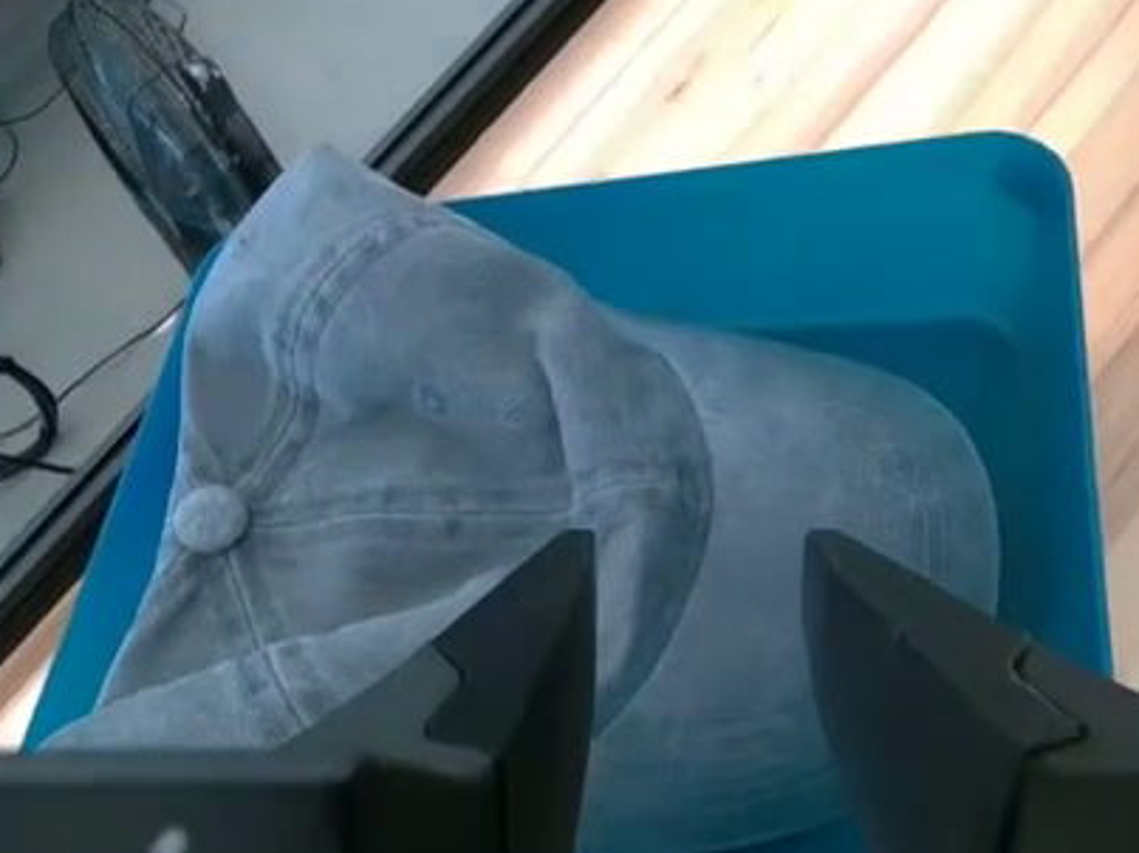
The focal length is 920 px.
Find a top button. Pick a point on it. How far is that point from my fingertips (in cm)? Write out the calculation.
Where the fingertips would meet: at (706, 580), depth ≈ 11.0 cm
Top button: at (207, 521), depth ≈ 22.2 cm
Ahead = object depth - fingertip depth = 22.2 - 11.0 = 11.2 cm
Right of the fingertips ≈ -11.1 cm
Down from the fingertips ≈ 0.6 cm
Straight-line distance = sqrt(ahead^2 + right^2 + down^2) = sqrt(11.2^2 + (-11.1)^2 + 0.6^2) = 15.8 cm
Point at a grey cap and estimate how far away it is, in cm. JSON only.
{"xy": [439, 413], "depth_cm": 21.2}
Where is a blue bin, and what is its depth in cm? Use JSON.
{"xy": [886, 255], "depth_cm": 25.3}
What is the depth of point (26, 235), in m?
2.02
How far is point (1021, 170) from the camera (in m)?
0.22
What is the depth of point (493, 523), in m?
0.21
